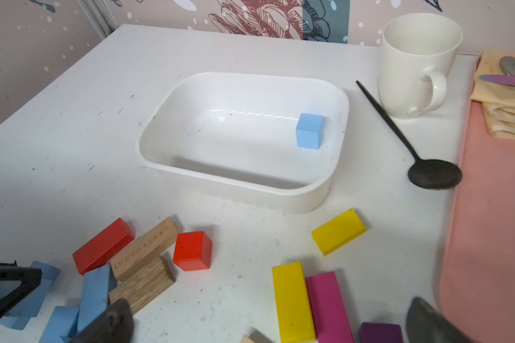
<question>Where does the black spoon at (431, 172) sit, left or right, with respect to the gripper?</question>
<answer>right</answer>
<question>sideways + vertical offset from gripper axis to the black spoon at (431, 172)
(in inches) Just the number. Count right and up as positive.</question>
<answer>(6.8, -2.4)</answer>
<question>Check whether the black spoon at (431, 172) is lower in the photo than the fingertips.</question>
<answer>no</answer>
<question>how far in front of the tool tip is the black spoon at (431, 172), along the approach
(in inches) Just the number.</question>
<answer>7.8</answer>
